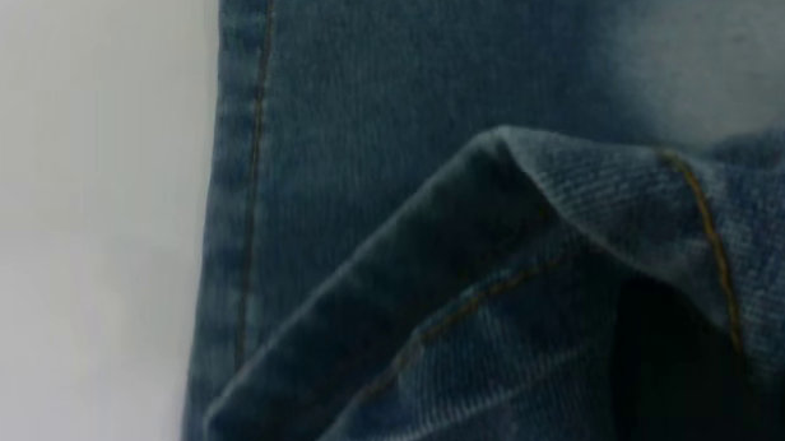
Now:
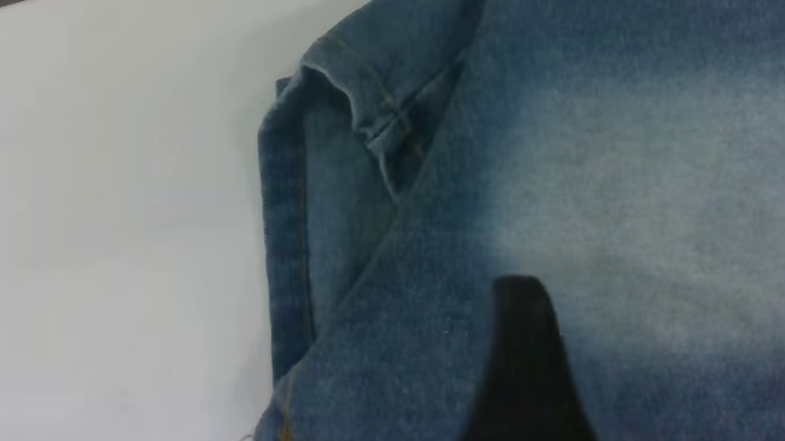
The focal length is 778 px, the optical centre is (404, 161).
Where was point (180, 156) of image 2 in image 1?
out of view
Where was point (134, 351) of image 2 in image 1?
out of view
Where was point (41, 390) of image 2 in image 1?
out of view
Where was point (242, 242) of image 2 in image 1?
[154, 87]
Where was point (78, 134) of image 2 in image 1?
out of view
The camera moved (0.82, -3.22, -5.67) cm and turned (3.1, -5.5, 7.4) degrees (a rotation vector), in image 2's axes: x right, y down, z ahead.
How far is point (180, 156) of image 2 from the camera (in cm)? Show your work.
In image 1: out of view, so can't triangulate
Estimated depth ~ 30.7 cm
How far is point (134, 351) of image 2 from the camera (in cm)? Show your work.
In image 1: out of view, so can't triangulate
Estimated depth ~ 28.9 cm
